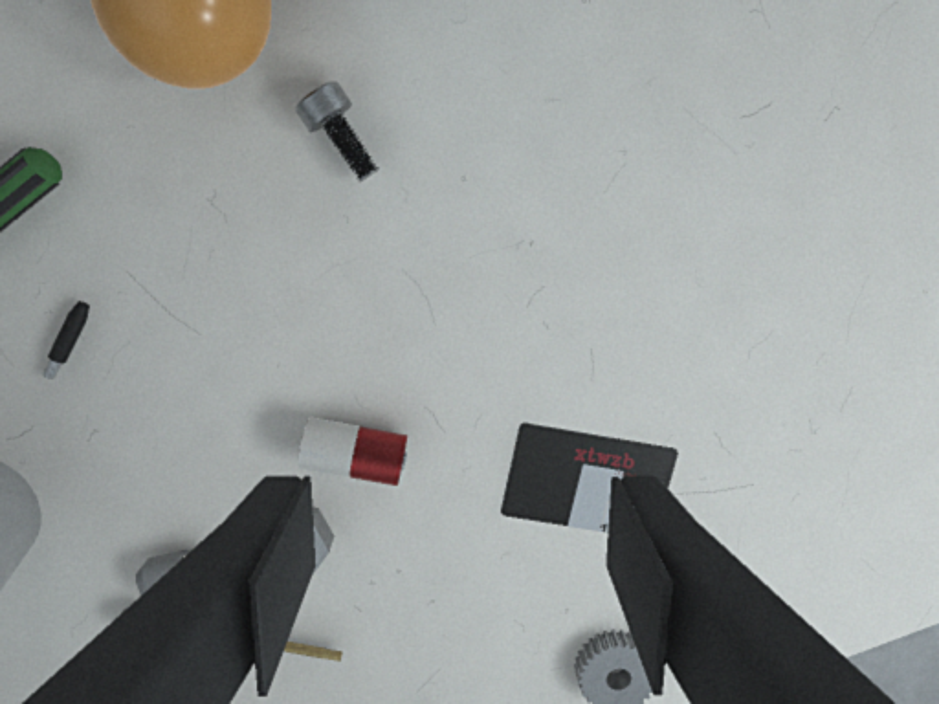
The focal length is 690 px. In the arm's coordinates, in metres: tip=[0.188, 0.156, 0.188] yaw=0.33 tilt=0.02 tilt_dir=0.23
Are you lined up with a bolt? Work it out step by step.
Bolt: at (336, 127)
Where the gripper would land: (452, 311)
Offset right in the picture: about -0.051 m
Offset up in the picture: about 0.085 m
Picture right, in the arm's axes = (cos(yaw), sin(yaw)) = (cos(0.33), sin(0.33)) = (0.946, 0.324)
Picture up, in the arm's axes = (-sin(yaw), cos(yaw)) = (-0.324, 0.946)
Move = offset right * picture right + offset up * picture up = -0.051 * (0.946, 0.324) + 0.085 * (-0.324, 0.946) = (-0.076, 0.064) m
Goal = tip + move = (0.188, 0.156) + (-0.076, 0.064) = (0.112, 0.220) m
Length of the move = sqrt((-0.076)^2 + 0.064^2) = 0.099 m
Lined up (within 0.02 m)? 0.099 >= 0.02, so no
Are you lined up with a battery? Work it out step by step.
Battery: at (353, 451)
Where the gripper would land: (452, 311)
Offset right in the picture: about -0.048 m
Offset up in the picture: about -0.064 m
Picture right, in the arm's axes = (cos(yaw), sin(yaw)) = (cos(0.33), sin(0.33)) = (0.946, 0.324)
Picture up, in the arm's axes = (-sin(yaw), cos(yaw)) = (-0.324, 0.946)
Move = offset right * picture right + offset up * picture up = -0.048 * (0.946, 0.324) + (-0.064) * (-0.324, 0.946) = (-0.025, -0.076) m
Goal = tip + move = (0.188, 0.156) + (-0.025, -0.076) = (0.163, 0.080) m
Length of the move = sqrt((-0.025)^2 + (-0.076)^2) = 0.080 m
Lined up (within 0.02 m)? 0.080 >= 0.02, so no
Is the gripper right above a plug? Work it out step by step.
Plug: at (66, 338)
Where the gripper would land: (452, 311)
Offset right in the picture: about -0.185 m
Offset up in the picture: about -0.012 m
Picture right, in the arm's axes = (cos(yaw), sin(yaw)) = (cos(0.33), sin(0.33)) = (0.946, 0.324)
Picture up, in the arm's axes = (-sin(yaw), cos(yaw)) = (-0.324, 0.946)
Move = offset right * picture right + offset up * picture up = -0.185 * (0.946, 0.324) + (-0.012) * (-0.324, 0.946) = (-0.171, -0.071) m
Goal = tip + move = (0.188, 0.156) + (-0.171, -0.071) = (0.017, 0.085) m
Length of the move = sqrt((-0.171)^2 + (-0.071)^2) = 0.185 m
Lined up (within 0.02 m)? 0.185 >= 0.02, so no
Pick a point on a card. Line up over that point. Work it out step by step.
Card: at (574, 473)
Where the gripper would land: (452, 311)
Offset right in the picture: about 0.065 m
Offset up in the picture: about -0.088 m
Picture right, in the arm's axes = (cos(yaw), sin(yaw)) = (cos(0.33), sin(0.33)) = (0.946, 0.324)
Picture up, in the arm's axes = (-sin(yaw), cos(yaw)) = (-0.324, 0.946)
Move = offset right * picture right + offset up * picture up = 0.065 * (0.946, 0.324) + (-0.088) * (-0.324, 0.946) = (0.090, -0.062) m
Goal = tip + move = (0.188, 0.156) + (0.090, -0.062) = (0.278, 0.094) m
Length of the move = sqrt(0.090^2 + (-0.062)^2) = 0.109 m
Lined up before the move (within 0.02 m)? 0.109 >= 0.02, so no
